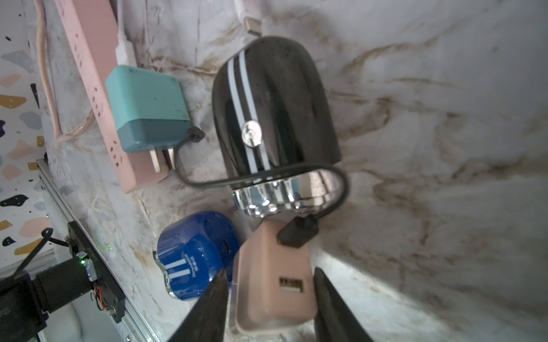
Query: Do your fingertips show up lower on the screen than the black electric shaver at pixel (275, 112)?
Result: Yes.
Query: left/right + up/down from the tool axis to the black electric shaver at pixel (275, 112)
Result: You'd go 1 millimeter to the right and 74 millimeters up.
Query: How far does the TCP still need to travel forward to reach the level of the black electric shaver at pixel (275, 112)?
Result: 10 millimeters along the approach axis.
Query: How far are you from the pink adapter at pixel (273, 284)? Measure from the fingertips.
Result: The fingertips are 24 millimeters from the pink adapter at pixel (273, 284).
